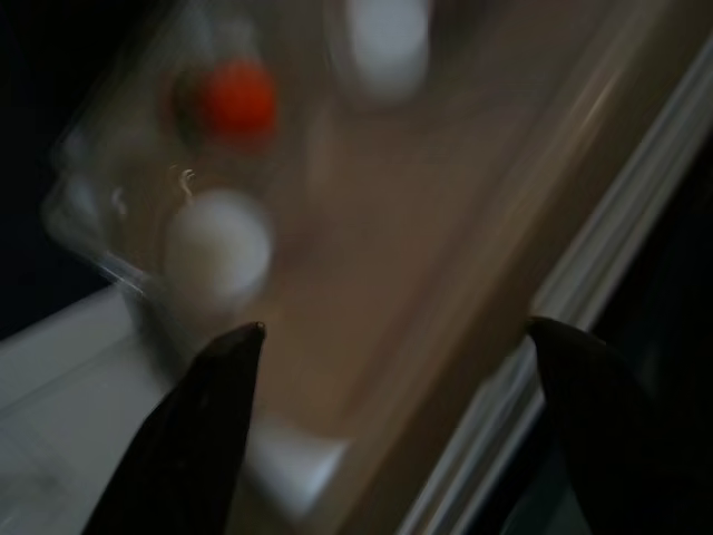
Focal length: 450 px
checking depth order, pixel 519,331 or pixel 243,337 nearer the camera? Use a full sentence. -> Between pixel 519,331 and pixel 243,337, the lens is nearest to pixel 243,337.
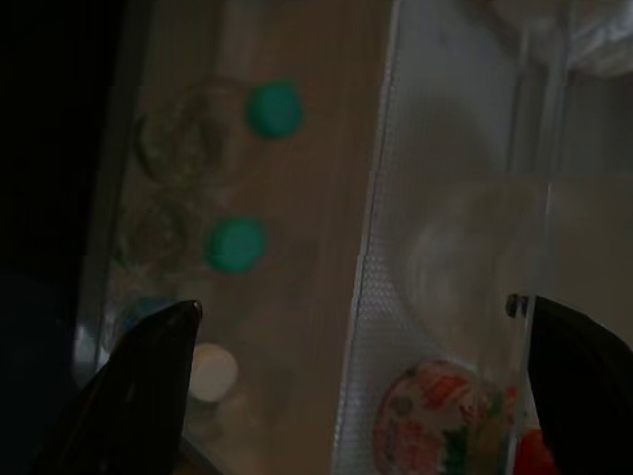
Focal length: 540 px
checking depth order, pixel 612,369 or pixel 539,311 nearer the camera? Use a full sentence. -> Between pixel 612,369 and pixel 539,311, the lens is nearest to pixel 612,369.
